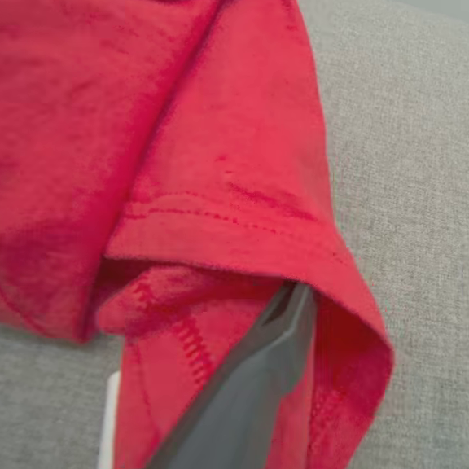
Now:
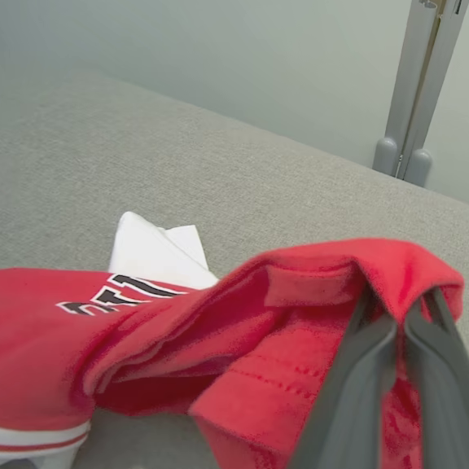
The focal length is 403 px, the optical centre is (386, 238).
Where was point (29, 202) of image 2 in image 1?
out of view
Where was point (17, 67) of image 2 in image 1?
out of view
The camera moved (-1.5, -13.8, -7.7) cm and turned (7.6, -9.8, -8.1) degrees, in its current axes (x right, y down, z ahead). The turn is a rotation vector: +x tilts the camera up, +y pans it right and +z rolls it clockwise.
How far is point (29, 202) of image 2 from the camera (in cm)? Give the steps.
Same point in image 1: out of view, so can't triangulate
Depth ≈ 32.2 cm
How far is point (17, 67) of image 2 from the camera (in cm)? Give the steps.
Same point in image 1: out of view, so can't triangulate
Depth ≈ 45.7 cm
